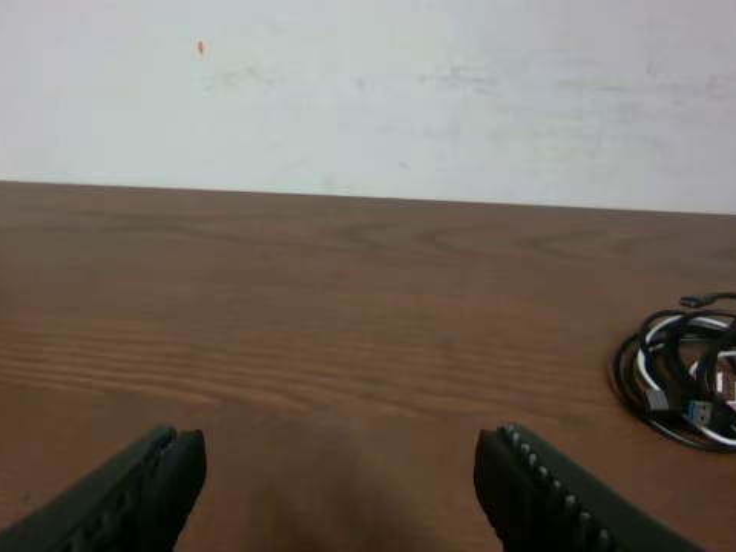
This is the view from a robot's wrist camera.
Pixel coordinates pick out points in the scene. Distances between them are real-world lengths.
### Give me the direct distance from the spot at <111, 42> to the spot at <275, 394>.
44.5 centimeters or so.

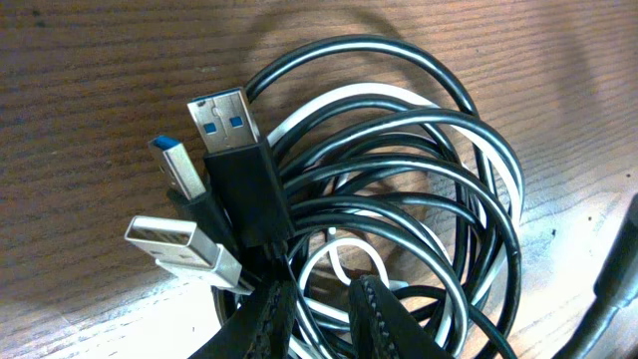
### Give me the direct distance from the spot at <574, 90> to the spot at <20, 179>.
25.1 centimeters or so.

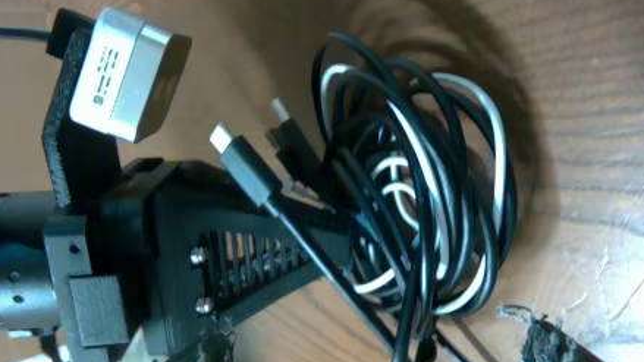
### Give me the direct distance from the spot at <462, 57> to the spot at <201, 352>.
13.4 centimeters or so.

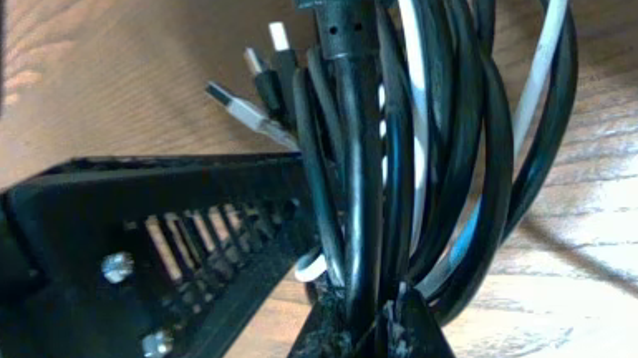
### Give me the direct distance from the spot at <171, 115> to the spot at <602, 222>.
21.4 centimeters or so.

